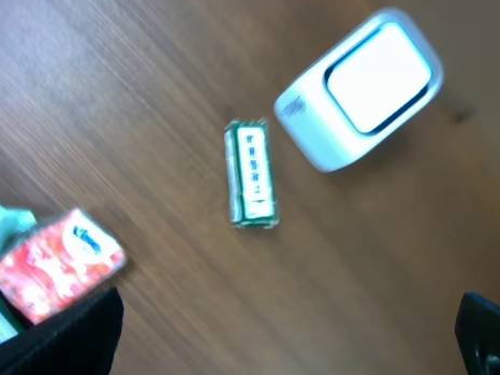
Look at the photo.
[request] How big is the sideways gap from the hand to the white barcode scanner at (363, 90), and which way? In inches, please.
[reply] Right: 2.4in
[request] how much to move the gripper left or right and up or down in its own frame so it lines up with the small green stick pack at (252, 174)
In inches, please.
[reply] Left: 1.3in / down: 2.0in
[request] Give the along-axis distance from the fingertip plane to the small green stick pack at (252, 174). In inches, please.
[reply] About 8.3in
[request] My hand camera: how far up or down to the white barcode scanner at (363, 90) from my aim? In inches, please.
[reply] Up: 0.6in
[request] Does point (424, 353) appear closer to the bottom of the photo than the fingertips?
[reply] Yes
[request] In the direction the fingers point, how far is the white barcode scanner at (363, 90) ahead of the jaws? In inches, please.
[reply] About 9.3in
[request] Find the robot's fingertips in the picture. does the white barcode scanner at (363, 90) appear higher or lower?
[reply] Higher
